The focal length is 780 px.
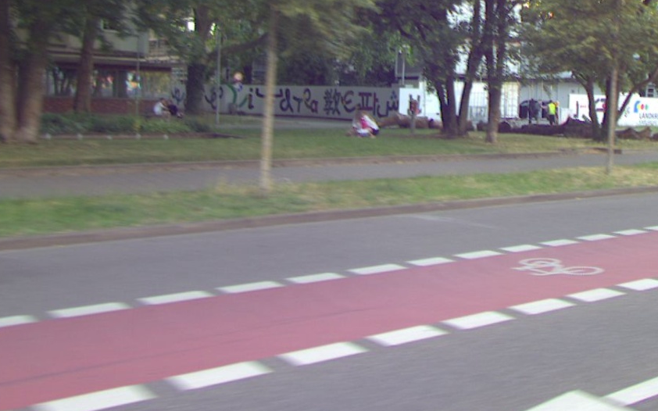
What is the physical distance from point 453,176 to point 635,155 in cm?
978

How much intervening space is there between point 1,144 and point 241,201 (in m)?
7.86

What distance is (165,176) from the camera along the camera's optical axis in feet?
48.2

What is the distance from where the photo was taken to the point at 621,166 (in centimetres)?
1851

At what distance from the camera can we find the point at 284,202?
11.3m

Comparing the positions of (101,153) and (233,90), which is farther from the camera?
(233,90)

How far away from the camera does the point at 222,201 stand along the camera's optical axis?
11.4 meters

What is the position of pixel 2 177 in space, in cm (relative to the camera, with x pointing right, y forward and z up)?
(-561, 1394, 50)

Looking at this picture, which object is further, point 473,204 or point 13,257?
point 473,204

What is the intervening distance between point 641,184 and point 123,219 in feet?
33.9

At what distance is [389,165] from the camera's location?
17.6 meters

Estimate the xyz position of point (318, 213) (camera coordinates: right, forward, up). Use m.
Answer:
(-0.13, 11.04, -0.11)

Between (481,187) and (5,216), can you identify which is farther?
(481,187)

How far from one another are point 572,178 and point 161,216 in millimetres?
9357

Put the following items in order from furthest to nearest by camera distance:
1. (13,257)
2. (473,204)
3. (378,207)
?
(473,204) > (378,207) > (13,257)

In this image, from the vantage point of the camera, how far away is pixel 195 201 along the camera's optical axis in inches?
464

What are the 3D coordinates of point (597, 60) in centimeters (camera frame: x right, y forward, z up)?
(654, 1820, 337)

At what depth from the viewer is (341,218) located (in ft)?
36.5

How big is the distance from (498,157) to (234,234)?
486 inches

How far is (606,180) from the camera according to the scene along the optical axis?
1570 cm

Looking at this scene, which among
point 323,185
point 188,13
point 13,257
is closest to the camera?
point 13,257

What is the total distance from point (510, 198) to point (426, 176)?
286 centimetres

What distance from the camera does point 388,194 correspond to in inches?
489
